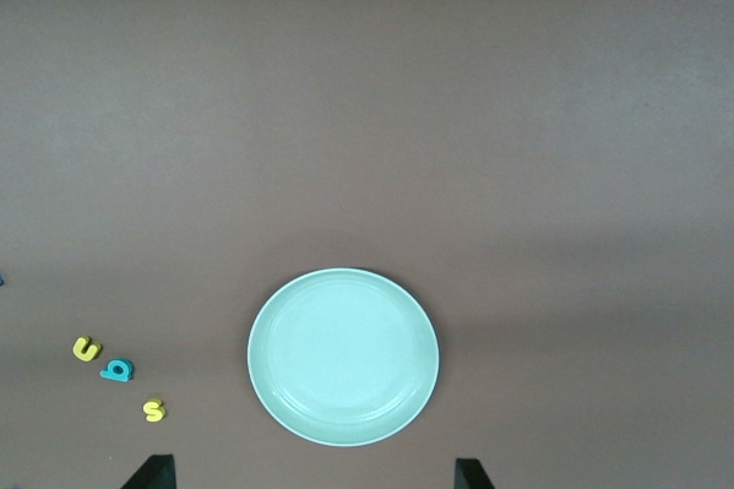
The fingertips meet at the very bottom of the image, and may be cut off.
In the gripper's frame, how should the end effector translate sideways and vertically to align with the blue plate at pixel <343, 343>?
0.6cm to the right / 3.2cm down
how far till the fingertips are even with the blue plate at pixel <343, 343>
34.8cm
